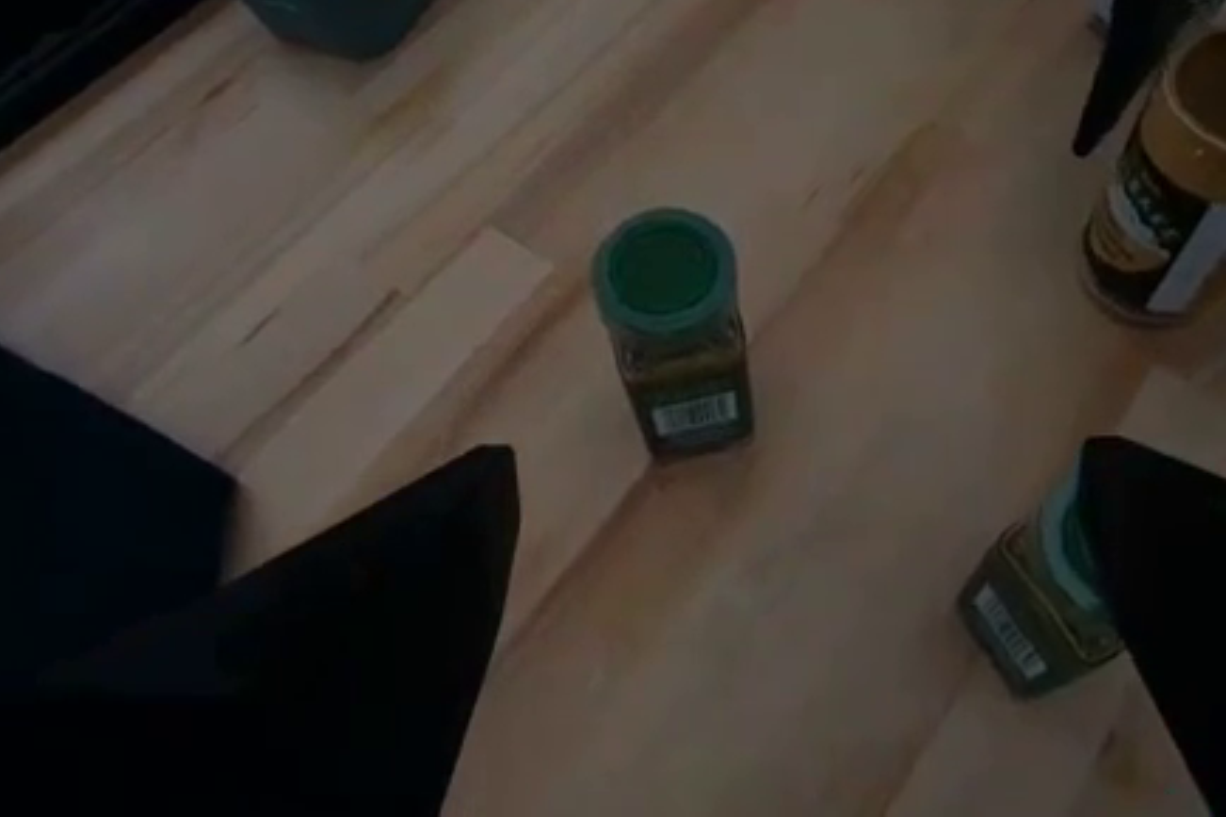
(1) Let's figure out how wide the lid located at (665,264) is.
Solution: 1.7 in
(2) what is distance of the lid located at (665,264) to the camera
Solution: 11.2 in
